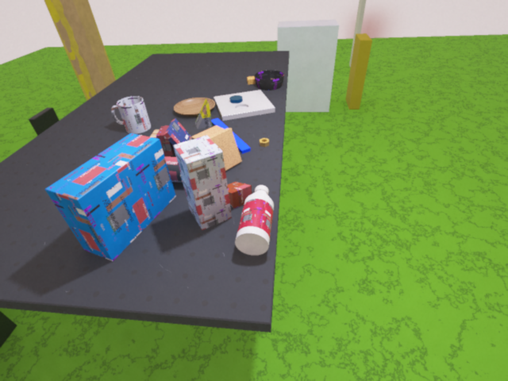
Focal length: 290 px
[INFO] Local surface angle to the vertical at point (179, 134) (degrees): 30
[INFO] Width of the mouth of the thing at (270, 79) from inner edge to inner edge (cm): 11.8
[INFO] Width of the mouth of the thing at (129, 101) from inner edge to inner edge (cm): 7.6
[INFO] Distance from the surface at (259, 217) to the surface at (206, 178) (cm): 12.0
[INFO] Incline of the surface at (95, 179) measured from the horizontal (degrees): 1
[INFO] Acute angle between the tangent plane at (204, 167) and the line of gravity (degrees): 0
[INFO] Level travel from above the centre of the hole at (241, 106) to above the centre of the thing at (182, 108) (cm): 17.3
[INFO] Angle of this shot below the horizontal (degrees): 39
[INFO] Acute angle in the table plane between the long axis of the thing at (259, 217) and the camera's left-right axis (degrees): 82
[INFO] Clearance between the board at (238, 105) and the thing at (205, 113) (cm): 4.2
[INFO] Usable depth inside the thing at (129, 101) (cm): 9.0
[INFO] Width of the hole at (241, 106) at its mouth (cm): 4.9
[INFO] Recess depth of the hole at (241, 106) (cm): 0.9
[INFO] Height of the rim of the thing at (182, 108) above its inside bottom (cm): 1.4
